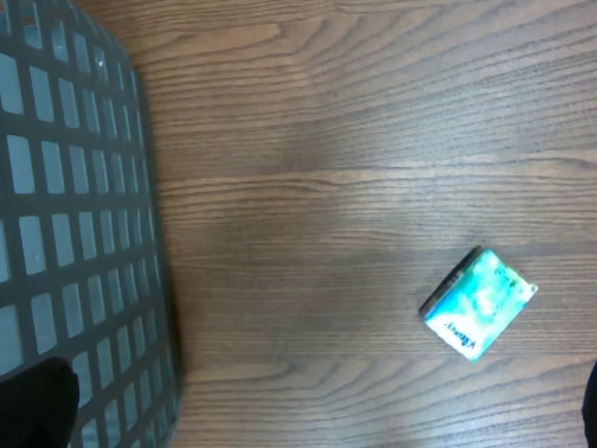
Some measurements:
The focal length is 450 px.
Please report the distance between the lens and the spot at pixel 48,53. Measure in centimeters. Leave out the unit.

22.8

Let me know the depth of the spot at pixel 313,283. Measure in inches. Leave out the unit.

14.9

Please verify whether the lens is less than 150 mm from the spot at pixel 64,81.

No.

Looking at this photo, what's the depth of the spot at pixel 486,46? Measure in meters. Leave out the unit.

0.343

